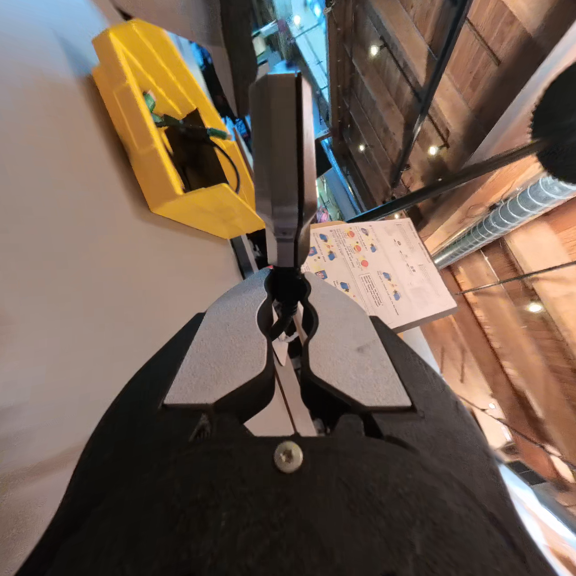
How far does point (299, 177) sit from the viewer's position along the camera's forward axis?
3.37 inches

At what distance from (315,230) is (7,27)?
1.631ft

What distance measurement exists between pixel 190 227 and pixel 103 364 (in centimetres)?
27.2

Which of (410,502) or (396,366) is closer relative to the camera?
(410,502)

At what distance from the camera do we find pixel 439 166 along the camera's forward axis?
4.11m

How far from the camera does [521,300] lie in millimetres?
3555

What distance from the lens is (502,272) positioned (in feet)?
12.18

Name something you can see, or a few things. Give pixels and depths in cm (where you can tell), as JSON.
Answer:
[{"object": "yellow bin", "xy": [174, 130]}, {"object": "switch", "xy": [277, 156], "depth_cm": 8.4}, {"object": "printed sheet", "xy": [383, 268], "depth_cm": 60.1}]

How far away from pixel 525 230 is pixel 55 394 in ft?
13.05

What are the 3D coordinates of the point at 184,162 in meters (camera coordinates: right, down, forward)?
(-0.180, -0.220, 0.423)

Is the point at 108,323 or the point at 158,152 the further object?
the point at 158,152

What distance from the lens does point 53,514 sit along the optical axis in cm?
11.7

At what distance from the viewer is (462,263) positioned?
4034 mm

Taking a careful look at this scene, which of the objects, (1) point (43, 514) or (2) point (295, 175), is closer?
(2) point (295, 175)

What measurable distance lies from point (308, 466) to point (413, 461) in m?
0.02

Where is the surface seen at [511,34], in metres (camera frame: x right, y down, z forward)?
(2.175, -2.464, 2.353)

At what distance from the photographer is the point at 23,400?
123 millimetres

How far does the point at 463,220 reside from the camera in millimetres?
3095
